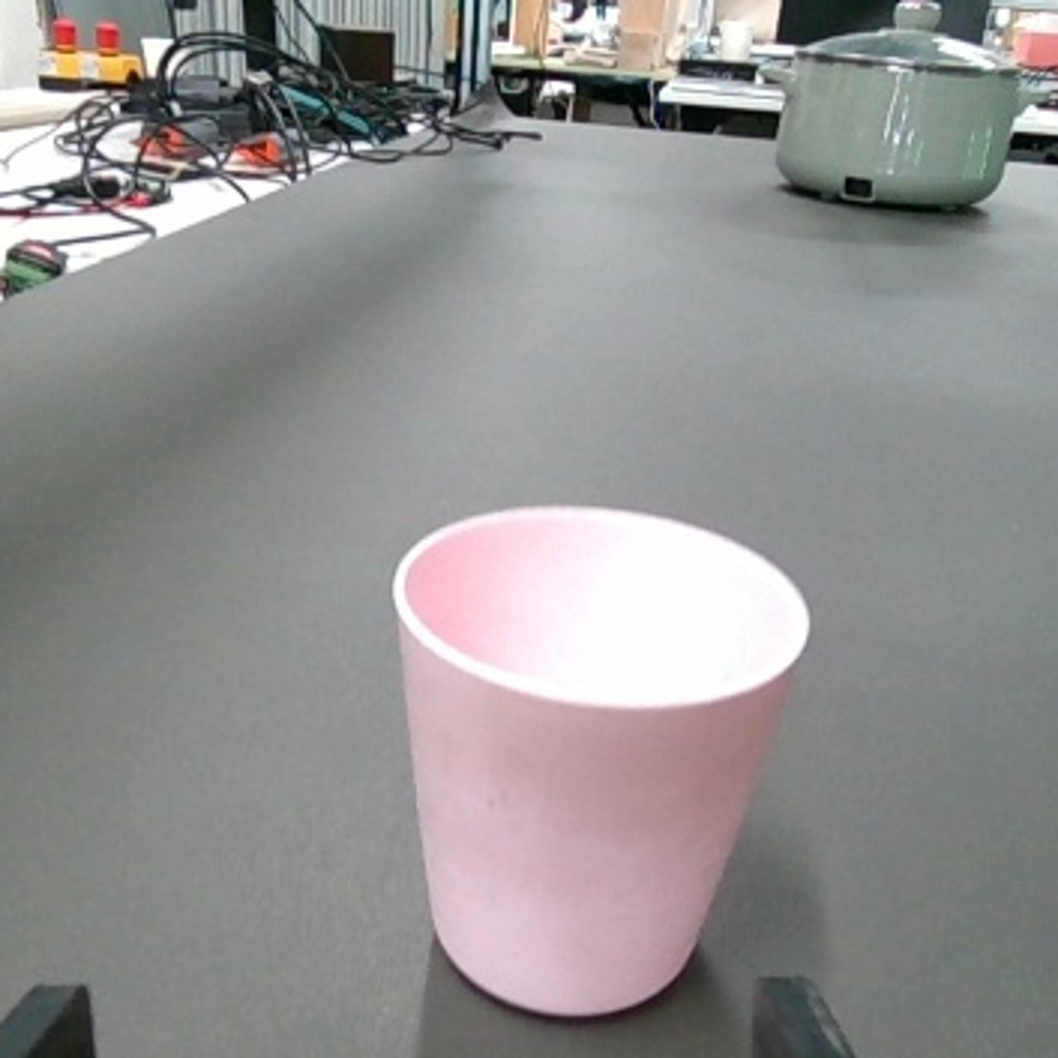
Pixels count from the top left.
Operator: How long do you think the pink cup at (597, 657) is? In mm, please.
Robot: 100 mm
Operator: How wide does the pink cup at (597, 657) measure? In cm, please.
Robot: 6.2 cm
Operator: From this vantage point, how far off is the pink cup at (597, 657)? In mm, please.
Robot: 246 mm
